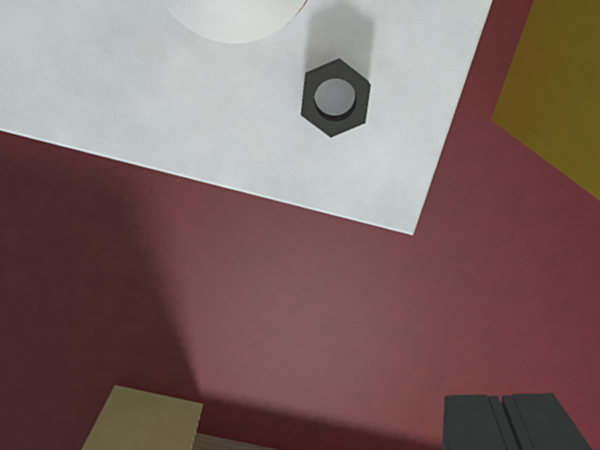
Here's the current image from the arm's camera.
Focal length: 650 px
<question>Of the surface at [581, 369] and the surface at [447, 28], is the latter farther from the camera?</question>
<answer>no</answer>
<question>Of the nut at [345, 118] and the surface at [100, 287], is the latter farther from the camera?</question>
<answer>yes</answer>
<question>Between the surface at [81, 404] and the surface at [524, 210], what's the distance in m? Roughly is fine.</question>
<answer>~1.1 m</answer>
<question>Taking depth into account, what's the distance between the surface at [100, 287] and the nut at [345, 118] in m? Roughly is fine.</question>
<answer>~1.2 m</answer>
